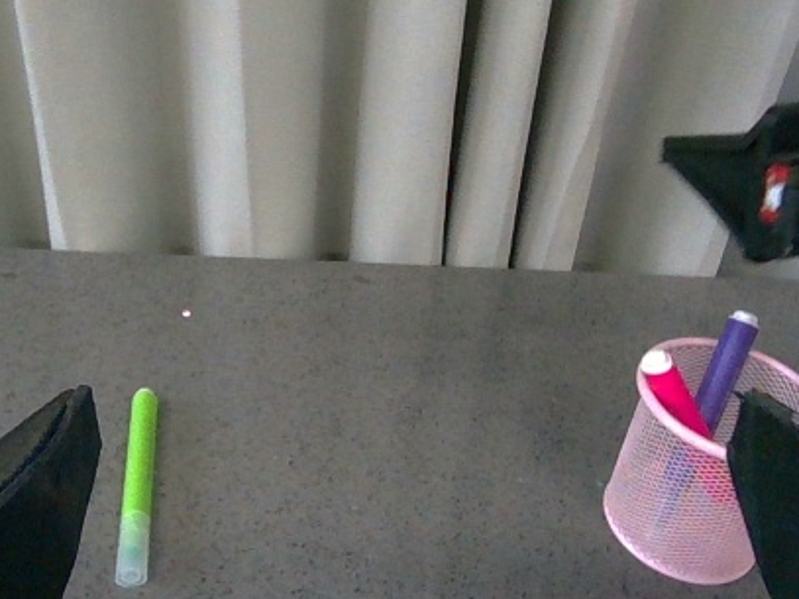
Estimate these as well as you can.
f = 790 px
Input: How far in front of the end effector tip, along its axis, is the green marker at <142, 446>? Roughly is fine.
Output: 26 centimeters.
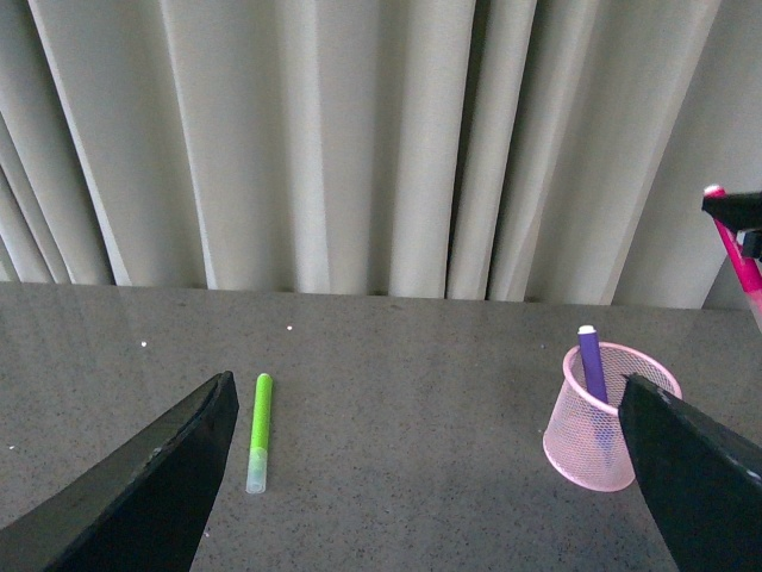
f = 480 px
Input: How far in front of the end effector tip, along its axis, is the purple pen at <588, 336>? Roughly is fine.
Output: 25 centimeters.
